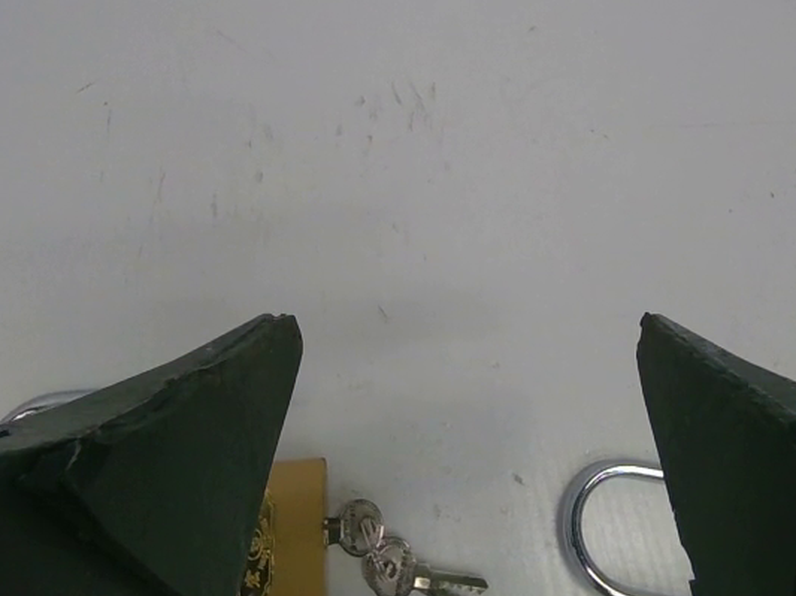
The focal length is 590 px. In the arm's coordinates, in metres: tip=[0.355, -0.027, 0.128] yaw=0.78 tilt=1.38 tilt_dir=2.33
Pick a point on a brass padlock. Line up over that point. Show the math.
Brass padlock: pixel (293, 553)
Where the gripper would land: (434, 424)
Error right in the picture ~ -0.048 m
Error up in the picture ~ -0.050 m
Picture right, in the arm's axes = (cos(yaw), sin(yaw)) = (cos(0.78), sin(0.78)) = (0.711, 0.703)
Picture up, in the arm's axes = (-sin(yaw), cos(yaw)) = (-0.703, 0.711)
Move = error right * picture right + error up * picture up = -0.048 * (0.711, 0.703) + (-0.050) * (-0.703, 0.711) = (0.001, -0.069) m
Target = tip + move = (0.355, -0.027) + (0.001, -0.069) = (0.356, -0.096) m
Length of the move = sqrt(0.001**2 + (-0.069)**2) = 0.069 m
Lined up to begin with (within 0.02 m)? 0.069 >= 0.02, so no
